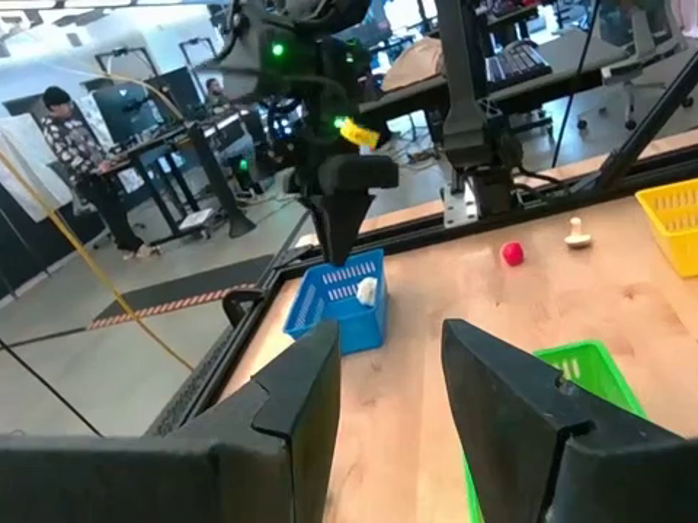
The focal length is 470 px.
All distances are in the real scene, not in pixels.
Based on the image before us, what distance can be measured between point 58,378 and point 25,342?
111.5cm

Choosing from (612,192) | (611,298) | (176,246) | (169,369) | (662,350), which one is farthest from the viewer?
(176,246)

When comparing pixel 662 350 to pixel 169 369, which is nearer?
pixel 662 350

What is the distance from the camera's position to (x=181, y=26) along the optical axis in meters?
4.788

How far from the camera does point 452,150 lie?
63.3 centimetres

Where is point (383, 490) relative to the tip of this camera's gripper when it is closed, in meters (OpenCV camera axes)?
(0.017, 0.161, 0.260)

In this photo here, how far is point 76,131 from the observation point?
4.083 metres

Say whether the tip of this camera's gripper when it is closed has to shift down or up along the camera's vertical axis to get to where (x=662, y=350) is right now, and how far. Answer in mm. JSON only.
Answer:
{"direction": "down", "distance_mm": 55}

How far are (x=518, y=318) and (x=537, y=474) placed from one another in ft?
1.497

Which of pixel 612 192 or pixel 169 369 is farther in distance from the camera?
pixel 169 369

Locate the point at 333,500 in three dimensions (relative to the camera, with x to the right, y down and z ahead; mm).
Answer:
(-12, 193, 377)

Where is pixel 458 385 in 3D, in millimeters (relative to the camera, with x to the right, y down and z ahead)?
(23, 26, 96)

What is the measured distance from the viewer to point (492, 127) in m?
0.619

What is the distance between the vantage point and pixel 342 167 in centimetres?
37.8

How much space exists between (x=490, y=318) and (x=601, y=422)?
1.533 ft

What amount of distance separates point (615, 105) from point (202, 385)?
3990 mm

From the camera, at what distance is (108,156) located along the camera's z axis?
4154mm

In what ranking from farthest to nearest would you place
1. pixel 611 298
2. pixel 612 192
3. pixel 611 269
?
pixel 612 192 > pixel 611 269 > pixel 611 298

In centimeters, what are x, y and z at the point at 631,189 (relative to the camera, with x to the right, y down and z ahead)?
(37.6, -9.6, 62.1)

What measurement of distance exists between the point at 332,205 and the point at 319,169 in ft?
0.117

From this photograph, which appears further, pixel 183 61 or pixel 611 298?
pixel 183 61

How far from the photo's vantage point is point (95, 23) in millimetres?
4580

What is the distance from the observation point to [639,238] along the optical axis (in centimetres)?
53.8

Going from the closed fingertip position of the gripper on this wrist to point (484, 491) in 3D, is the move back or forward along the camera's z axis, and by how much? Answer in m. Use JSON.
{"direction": "back", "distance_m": 0.024}

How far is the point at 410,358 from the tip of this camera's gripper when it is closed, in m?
0.404

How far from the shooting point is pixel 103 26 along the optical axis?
4.606m

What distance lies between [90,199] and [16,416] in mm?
2442
